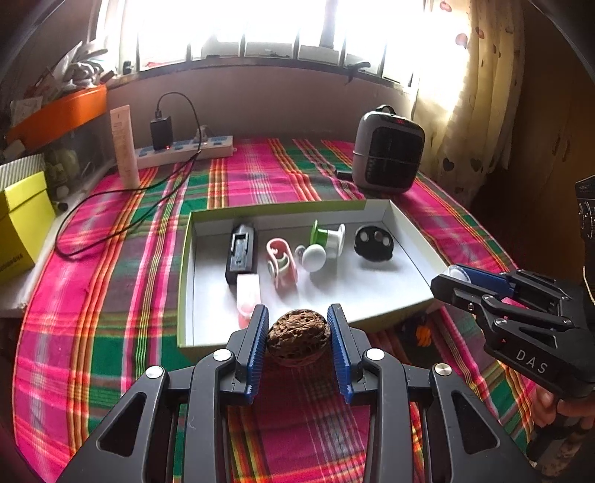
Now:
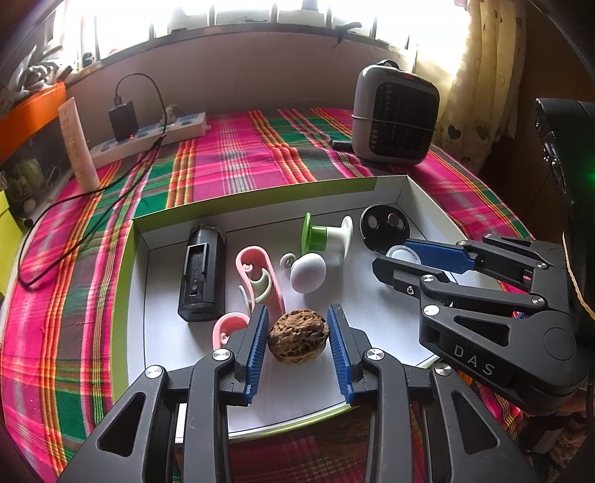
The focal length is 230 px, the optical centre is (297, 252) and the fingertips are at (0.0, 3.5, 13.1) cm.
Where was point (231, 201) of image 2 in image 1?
[261, 208]
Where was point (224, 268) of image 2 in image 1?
[257, 252]
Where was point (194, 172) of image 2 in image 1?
[227, 185]
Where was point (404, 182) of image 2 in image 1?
[387, 205]
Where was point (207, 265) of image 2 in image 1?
[248, 246]
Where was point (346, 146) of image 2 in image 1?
[347, 175]
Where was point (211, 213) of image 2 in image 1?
[247, 215]
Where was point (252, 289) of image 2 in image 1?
[277, 264]
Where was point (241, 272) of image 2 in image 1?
[270, 253]
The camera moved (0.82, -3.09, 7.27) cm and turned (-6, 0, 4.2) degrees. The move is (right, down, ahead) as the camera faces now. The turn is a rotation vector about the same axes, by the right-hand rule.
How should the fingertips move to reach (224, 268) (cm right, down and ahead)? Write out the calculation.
Match in image 1: (257, 252)
Lens distortion: small
Without the rotation = (257, 252) rotated by (6, 0, -4.2) degrees = (256, 231)
Parallax in y = 231 - 268 = -37 px
Pixels from centre = 231 - 252 = -21 px
Depth = (focal length * move down - pixels from centre * move ahead) / parallax = (230 * (-3.09) - (-21) * 7.27) / (-37) = (-710.7 - (-152.67)) / (-37) = -558.03 / (-37) = 15.1 cm
Right of the camera ≈ -5.0 cm
Down from the camera ≈ 1.1 cm
Offset = (right, down, depth) - fingertips = (-5.0, 1.1, 15.1) - (0.0, 3.5, 13.1) = (-5.0, -2.4, 2.0) cm
Between the fingers? no
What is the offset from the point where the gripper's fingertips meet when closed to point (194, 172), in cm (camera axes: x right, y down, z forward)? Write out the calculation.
Match in image 1: (227, 185)
Lens distortion: too large to triangulate
Estimated depth ≈ 23.8 cm
Right of the camera ≈ -12.0 cm
Down from the camera ≈ -9.4 cm
Offset = (right, down, depth) - fingertips = (-12.0, -9.4, 23.8) - (0.0, 3.5, 13.1) = (-12.0, -12.9, 10.7) cm
Between the fingers? no
